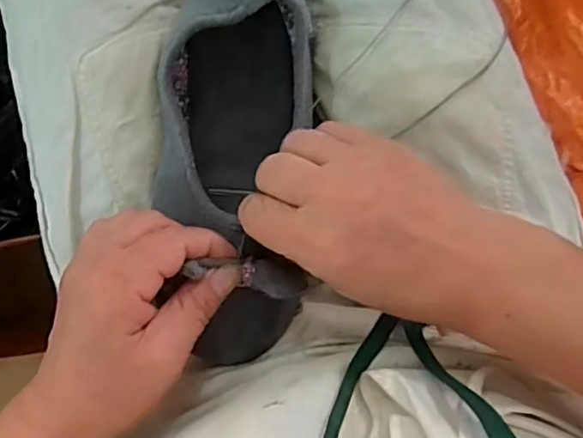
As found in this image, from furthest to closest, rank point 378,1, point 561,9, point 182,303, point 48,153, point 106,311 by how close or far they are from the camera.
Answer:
point 561,9 → point 48,153 → point 378,1 → point 182,303 → point 106,311

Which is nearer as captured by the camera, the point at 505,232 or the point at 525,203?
the point at 505,232

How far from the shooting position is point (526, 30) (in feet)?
1.951

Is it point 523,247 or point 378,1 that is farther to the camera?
point 378,1

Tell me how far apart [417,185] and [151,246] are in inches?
5.20

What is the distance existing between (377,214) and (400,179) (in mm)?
23

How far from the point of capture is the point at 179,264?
0.296 m

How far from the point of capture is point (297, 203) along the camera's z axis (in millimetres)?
281

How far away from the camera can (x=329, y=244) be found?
0.271m

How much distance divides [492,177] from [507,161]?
0.039 feet

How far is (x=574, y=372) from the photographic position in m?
0.281

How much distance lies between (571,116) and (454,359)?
446 mm

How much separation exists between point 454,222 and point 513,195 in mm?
94

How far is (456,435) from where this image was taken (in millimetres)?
237

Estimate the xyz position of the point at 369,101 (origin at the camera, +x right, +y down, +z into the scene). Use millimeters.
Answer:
(45, -68, 345)

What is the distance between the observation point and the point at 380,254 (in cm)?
27.1

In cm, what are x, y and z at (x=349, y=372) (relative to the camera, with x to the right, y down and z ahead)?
(2.6, 7.1, 28.8)

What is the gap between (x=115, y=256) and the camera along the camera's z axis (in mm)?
286

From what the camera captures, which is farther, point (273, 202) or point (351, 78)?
point (351, 78)

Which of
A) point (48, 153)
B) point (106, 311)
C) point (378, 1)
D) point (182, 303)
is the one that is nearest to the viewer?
point (106, 311)

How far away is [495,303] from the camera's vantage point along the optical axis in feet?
0.903

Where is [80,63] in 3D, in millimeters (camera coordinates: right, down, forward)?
(-127, -93, 340)

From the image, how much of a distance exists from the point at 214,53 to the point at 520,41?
377 millimetres
